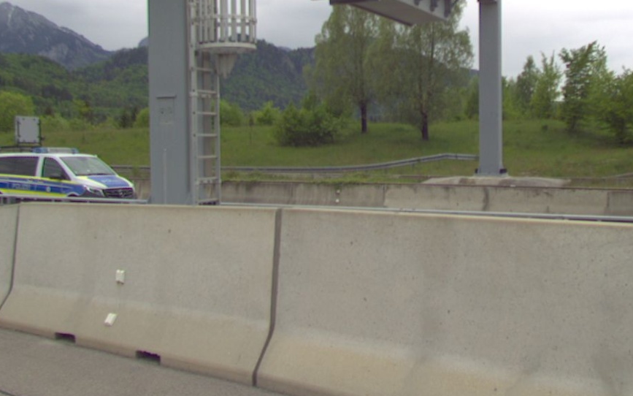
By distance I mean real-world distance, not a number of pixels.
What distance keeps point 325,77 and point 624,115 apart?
22.4 m

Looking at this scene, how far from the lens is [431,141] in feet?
172

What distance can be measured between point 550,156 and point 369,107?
15.3 metres

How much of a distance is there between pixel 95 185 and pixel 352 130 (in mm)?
42608

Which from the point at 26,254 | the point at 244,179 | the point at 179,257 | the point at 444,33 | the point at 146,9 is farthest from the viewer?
the point at 444,33

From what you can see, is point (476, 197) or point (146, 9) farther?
point (476, 197)

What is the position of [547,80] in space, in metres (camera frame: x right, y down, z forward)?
(19.82, -9.81, 60.89)

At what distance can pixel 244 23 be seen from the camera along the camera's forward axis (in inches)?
357

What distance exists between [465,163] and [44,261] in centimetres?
3843

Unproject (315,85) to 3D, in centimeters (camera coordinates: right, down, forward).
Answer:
(0, -871, 5730)

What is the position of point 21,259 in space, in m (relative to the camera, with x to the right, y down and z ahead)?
(-2.80, 0.56, 7.14)

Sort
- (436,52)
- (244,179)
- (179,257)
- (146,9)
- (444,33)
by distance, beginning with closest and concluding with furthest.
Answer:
(179,257) < (146,9) < (244,179) < (444,33) < (436,52)

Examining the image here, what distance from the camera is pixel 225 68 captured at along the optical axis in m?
9.68

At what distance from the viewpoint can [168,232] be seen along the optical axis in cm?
579

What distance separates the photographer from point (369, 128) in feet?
207

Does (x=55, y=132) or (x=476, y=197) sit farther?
(x=55, y=132)

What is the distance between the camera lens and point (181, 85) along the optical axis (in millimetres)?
9488

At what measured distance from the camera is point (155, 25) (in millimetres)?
9601

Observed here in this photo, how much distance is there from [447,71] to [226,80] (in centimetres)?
4123

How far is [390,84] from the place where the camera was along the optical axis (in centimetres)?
4987

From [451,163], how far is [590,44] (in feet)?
51.8

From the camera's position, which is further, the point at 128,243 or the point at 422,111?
the point at 422,111

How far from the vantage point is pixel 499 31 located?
2234 centimetres
